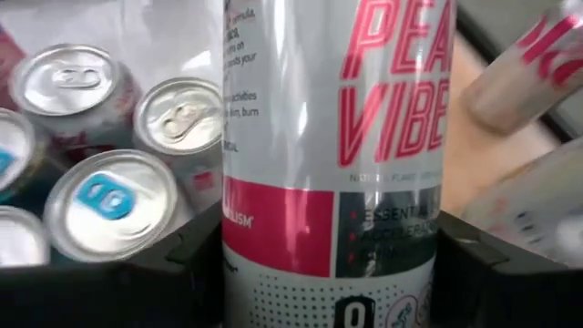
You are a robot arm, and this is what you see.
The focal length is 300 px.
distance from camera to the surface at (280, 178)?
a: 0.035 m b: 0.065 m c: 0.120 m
b

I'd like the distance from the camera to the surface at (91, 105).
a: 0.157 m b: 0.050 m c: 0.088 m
a

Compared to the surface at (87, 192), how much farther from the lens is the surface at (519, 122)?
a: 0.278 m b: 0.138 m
b

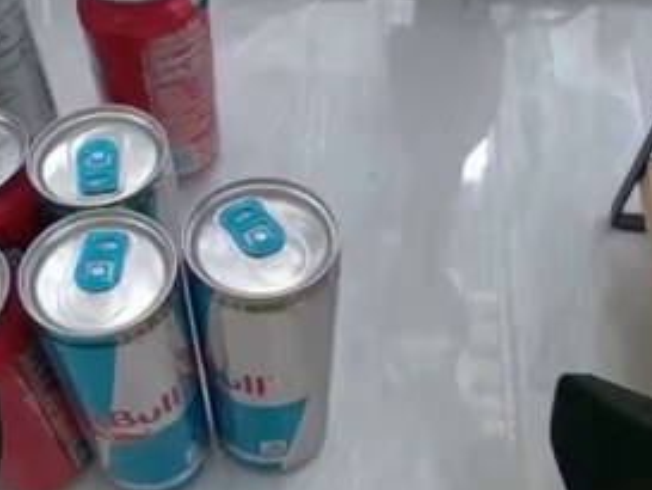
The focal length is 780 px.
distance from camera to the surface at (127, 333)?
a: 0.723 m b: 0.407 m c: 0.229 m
c

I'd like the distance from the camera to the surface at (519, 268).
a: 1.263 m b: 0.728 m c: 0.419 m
c

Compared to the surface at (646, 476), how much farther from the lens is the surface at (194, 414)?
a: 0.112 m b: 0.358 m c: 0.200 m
c

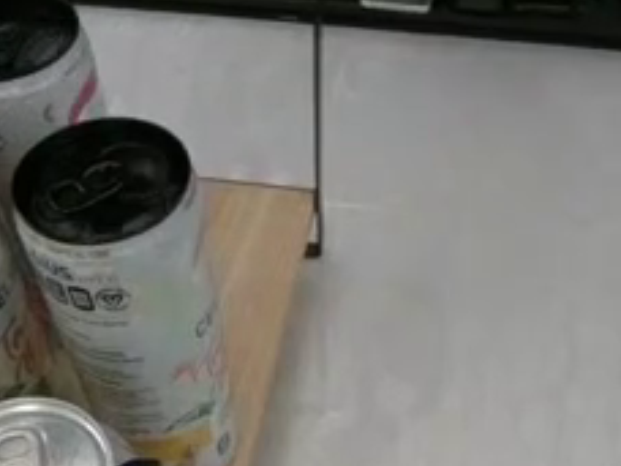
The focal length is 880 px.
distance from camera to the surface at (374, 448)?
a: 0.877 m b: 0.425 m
b

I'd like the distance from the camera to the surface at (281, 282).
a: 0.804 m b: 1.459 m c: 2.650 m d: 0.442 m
d

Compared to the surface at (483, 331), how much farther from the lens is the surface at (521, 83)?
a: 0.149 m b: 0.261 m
a

